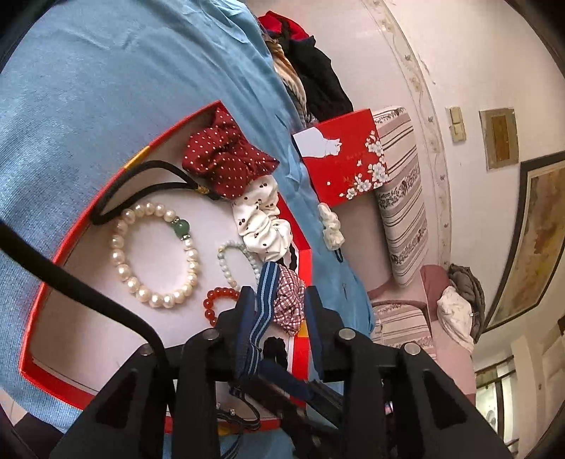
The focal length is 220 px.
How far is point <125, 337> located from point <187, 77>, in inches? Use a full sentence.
The direct distance between point <125, 337> and point <187, 77> works out to 10.0 in.
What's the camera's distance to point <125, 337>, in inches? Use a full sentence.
In camera coordinates, point <125, 337> has a depth of 3.5 in.
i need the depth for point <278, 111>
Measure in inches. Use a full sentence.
The z-distance from the camera to point <278, 111> is 17.3 in.
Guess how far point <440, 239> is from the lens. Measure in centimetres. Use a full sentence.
In this image, the depth of point <440, 239> is roughly 100.9 cm.
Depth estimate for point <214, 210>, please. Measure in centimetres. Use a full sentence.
Measured from the camera, point <214, 210> is 18.4 cm away.
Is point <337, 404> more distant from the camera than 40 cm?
No.
